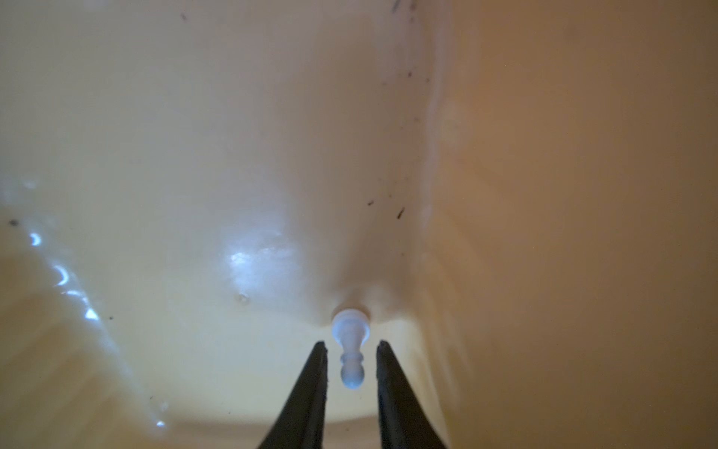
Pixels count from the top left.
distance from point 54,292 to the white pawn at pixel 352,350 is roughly 11.8 cm
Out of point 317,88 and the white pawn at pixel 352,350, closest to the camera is point 317,88.
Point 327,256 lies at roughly 9.4 cm from the camera.
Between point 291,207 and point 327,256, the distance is 2.2 cm.
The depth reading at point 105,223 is 8.8 cm.
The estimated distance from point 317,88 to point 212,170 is 4.1 cm.
